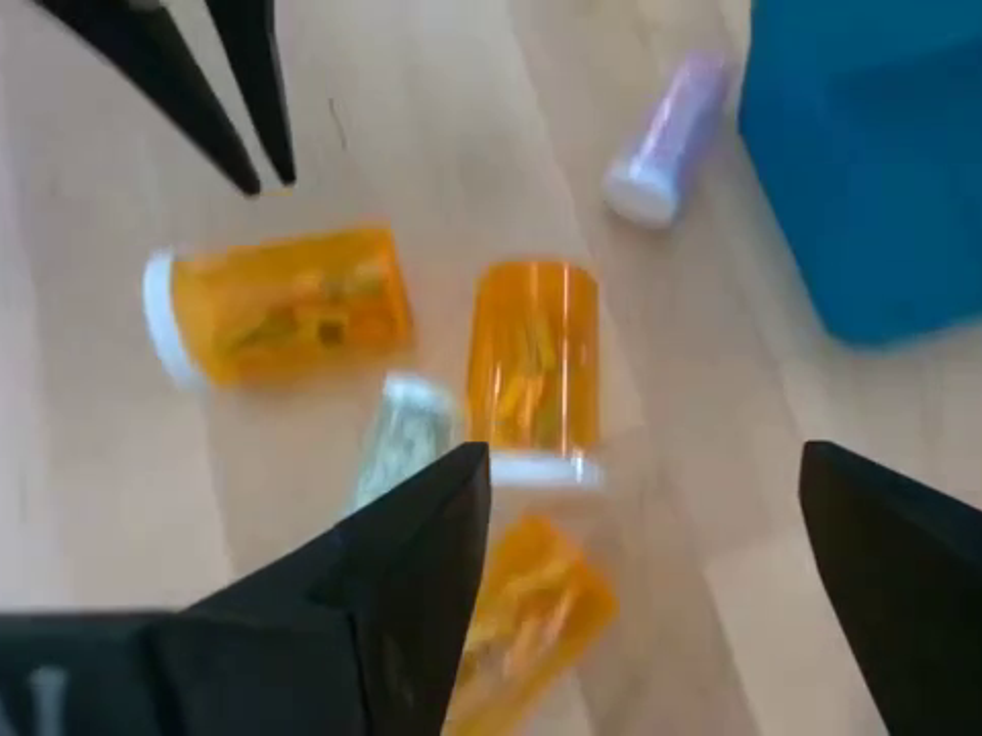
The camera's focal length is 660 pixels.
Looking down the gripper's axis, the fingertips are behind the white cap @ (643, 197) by 13.8 cm.
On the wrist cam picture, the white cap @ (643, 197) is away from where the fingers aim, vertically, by 3.1 cm up.
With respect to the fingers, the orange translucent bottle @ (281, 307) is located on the left.
